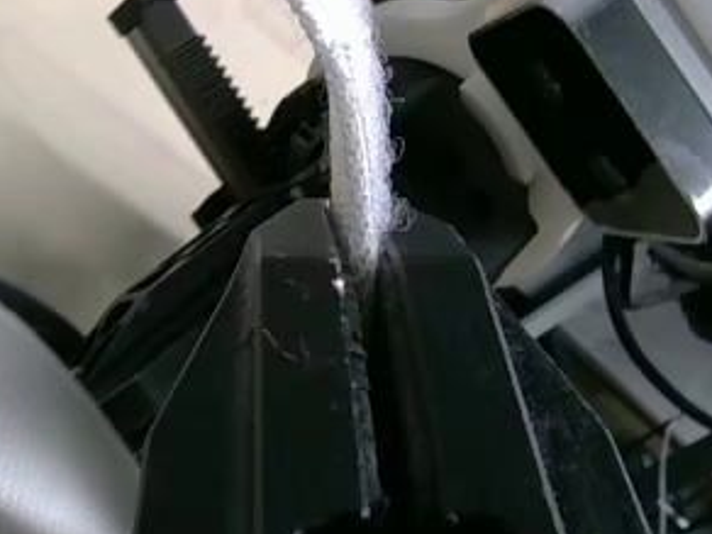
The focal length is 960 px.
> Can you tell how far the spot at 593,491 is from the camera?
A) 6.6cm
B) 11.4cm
A)
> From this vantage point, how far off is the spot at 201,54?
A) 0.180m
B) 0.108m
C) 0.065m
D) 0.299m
A)
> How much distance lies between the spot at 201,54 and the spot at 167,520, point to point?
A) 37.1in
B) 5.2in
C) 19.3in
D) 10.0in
B)
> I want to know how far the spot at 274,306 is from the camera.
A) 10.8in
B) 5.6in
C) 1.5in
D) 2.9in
D)
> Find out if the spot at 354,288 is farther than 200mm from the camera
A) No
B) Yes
A)
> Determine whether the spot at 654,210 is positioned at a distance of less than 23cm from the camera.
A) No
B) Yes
B)
